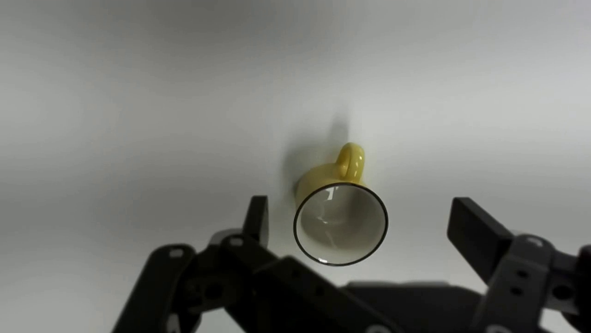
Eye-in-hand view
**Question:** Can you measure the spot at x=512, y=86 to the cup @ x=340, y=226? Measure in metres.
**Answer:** approx. 0.255 metres

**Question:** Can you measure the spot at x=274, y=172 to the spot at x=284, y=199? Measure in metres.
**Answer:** approx. 0.038 metres

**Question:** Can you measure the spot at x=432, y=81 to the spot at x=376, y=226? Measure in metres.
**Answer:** approx. 0.174 metres

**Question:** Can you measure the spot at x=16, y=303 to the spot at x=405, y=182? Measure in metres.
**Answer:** approx. 0.543 metres

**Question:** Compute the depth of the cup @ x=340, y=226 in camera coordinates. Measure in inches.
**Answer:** approx. 16.6 inches

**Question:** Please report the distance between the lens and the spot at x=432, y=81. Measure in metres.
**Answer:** approx. 0.381 metres

